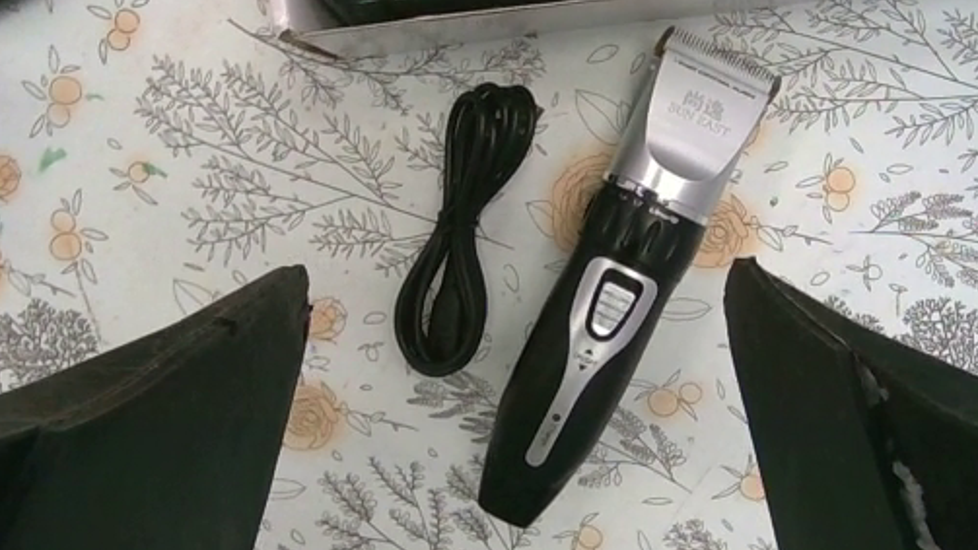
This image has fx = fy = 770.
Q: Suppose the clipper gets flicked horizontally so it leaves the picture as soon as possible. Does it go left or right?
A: right
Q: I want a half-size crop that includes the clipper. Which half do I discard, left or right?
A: left
